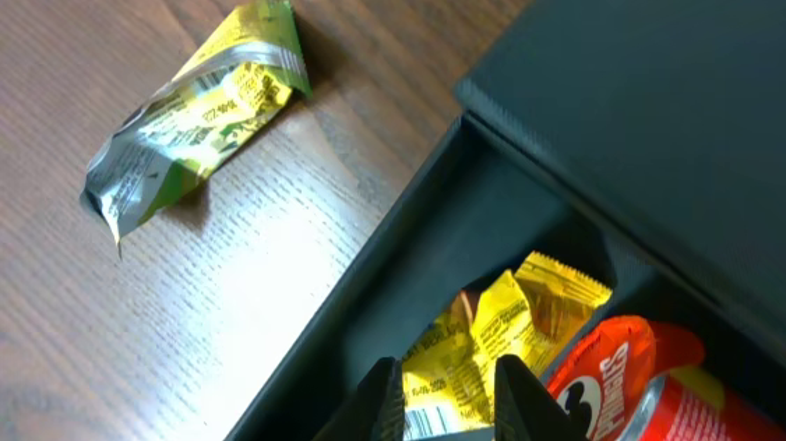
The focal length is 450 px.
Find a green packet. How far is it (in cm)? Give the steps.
Location: (212, 106)
Edges: (85, 204), (296, 32)
Span in the image = √((296 − 85)² + (204 − 32)²) = 272 px
Physical span ≈ 10.8 cm
Distance = focal length × physical span / span in the image = 450 × 10.8 / 272 = 17.9 cm
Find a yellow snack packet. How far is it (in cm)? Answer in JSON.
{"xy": [538, 303], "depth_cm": 16.0}
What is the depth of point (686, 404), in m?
0.13
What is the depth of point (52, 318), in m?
0.23
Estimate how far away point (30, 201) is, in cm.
22.2
